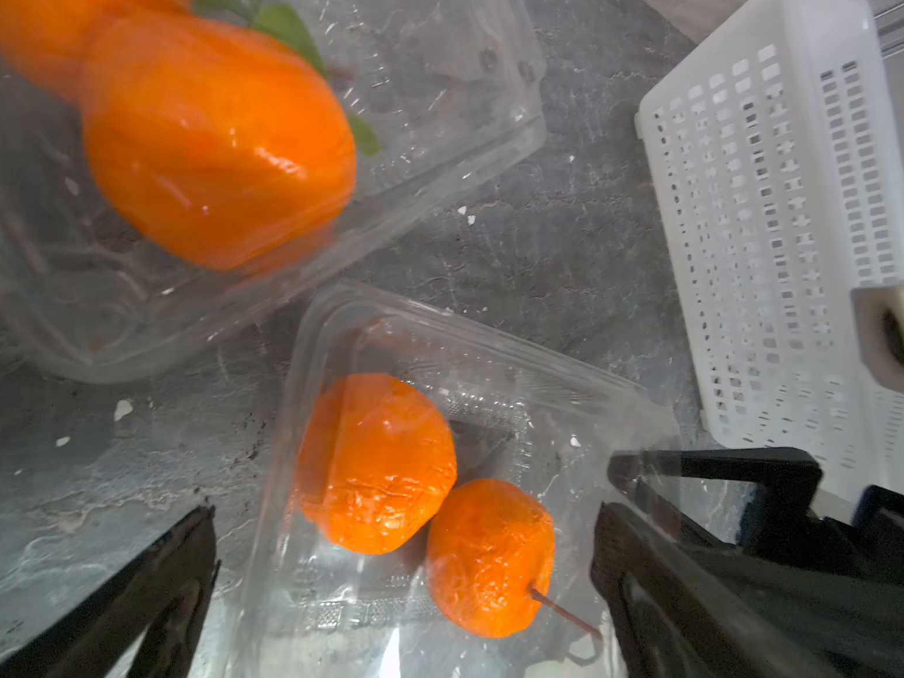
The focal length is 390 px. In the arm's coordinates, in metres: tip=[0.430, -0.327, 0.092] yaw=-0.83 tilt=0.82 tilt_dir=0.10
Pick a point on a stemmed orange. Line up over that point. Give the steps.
Stemmed orange: at (490, 558)
Going straight down, the gripper lands at: (349, 499)
Gap right in the picture: about 0.058 m
Gap up in the picture: about -0.027 m
Picture right, in the arm's axes = (cos(yaw), sin(yaw)) = (cos(-0.83), sin(-0.83)) = (0.675, -0.738)
Picture up, in the arm's axes = (-sin(yaw), cos(yaw)) = (0.738, 0.675)
Move = gap right * picture right + gap up * picture up = 0.058 * (0.675, -0.738) + (-0.027) * (0.738, 0.675) = (0.019, -0.061) m
Goal = tip + move = (0.430, -0.327) + (0.019, -0.061) = (0.449, -0.388) m
Length of the move = sqrt(0.019^2 + (-0.061)^2) = 0.064 m
Lined up to begin with (within 0.02 m)? 0.064 >= 0.02, so no
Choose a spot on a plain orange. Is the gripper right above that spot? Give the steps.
Plain orange: at (376, 464)
Going straight down, the gripper lands at: (349, 499)
Gap right in the picture: about 0.010 m
Gap up in the picture: about 0.009 m
Picture right, in the arm's axes = (cos(yaw), sin(yaw)) = (cos(-0.83), sin(-0.83)) = (0.675, -0.738)
Picture up, in the arm's axes = (-sin(yaw), cos(yaw)) = (0.738, 0.675)
Move = gap right * picture right + gap up * picture up = 0.010 * (0.675, -0.738) + 0.009 * (0.738, 0.675) = (0.013, -0.001) m
Goal = tip + move = (0.430, -0.327) + (0.013, -0.001) = (0.443, -0.328) m
Length of the move = sqrt(0.013^2 + (-0.001)^2) = 0.013 m
Lined up (within 0.02 m)? 0.013 < 0.02, so yes
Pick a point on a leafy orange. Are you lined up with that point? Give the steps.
Leafy orange: at (215, 137)
Going straight down, the gripper lands at: (349, 499)
Gap right in the picture: about -0.048 m
Gap up in the picture: about 0.084 m
Picture right, in the arm's axes = (cos(yaw), sin(yaw)) = (cos(-0.83), sin(-0.83)) = (0.675, -0.738)
Picture up, in the arm's axes = (-sin(yaw), cos(yaw)) = (0.738, 0.675)
Move = gap right * picture right + gap up * picture up = -0.048 * (0.675, -0.738) + 0.084 * (0.738, 0.675) = (0.030, 0.092) m
Goal = tip + move = (0.430, -0.327) + (0.030, 0.092) = (0.460, -0.235) m
Length of the move = sqrt(0.030^2 + 0.092^2) = 0.097 m
Lined up (within 0.02 m)? 0.097 >= 0.02, so no
